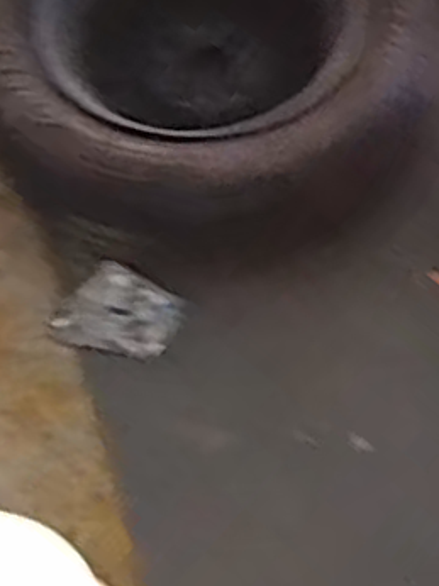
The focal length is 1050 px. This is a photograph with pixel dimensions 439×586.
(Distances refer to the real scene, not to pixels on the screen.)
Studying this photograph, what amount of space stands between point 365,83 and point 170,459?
413mm

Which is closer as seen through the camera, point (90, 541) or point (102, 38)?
point (90, 541)

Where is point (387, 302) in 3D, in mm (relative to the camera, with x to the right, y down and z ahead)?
(167, 9, 1045)

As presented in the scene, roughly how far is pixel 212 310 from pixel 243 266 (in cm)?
6.0

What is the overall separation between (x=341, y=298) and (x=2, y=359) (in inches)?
13.72

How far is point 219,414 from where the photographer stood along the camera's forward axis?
104.3 cm

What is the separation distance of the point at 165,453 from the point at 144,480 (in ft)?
0.10

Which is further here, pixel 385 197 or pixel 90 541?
pixel 385 197

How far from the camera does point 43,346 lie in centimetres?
108.7

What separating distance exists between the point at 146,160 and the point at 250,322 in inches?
7.82

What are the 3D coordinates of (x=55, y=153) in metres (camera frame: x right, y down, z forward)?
(-0.164, -0.140, 1.047)

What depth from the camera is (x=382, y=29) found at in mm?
1011

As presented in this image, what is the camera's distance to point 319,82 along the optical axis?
1029mm

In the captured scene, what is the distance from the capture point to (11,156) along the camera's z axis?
1.11 metres

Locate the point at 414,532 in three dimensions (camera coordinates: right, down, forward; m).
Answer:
(0.171, 0.208, 0.939)

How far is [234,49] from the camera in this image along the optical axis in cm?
120.8

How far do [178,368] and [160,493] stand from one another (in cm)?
12.6

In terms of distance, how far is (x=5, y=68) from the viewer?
1080mm

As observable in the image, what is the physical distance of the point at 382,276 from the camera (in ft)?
3.48

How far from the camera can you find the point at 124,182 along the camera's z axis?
1.04 metres
